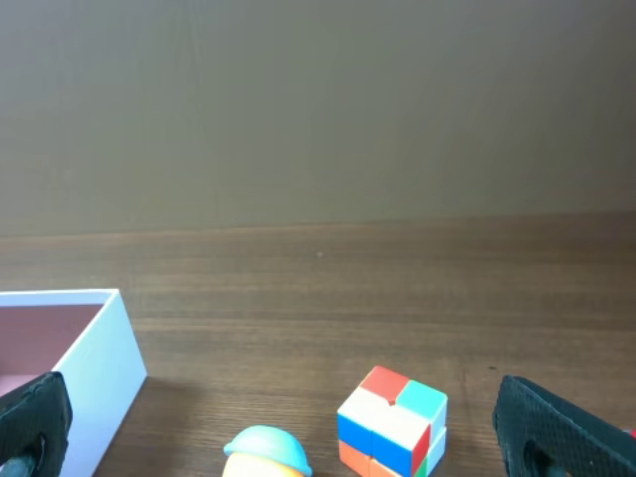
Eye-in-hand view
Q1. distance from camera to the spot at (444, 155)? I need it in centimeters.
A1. Close to 58.7 cm.

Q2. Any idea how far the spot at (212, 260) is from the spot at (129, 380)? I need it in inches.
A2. Just about 9.4 in.

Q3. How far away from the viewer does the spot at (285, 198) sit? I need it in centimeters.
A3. Around 63.1 cm.

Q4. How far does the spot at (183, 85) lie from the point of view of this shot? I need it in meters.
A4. Estimated at 0.568 m.

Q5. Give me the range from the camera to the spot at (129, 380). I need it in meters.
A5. About 0.342 m.

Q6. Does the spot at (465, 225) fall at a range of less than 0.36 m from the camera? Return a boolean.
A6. false

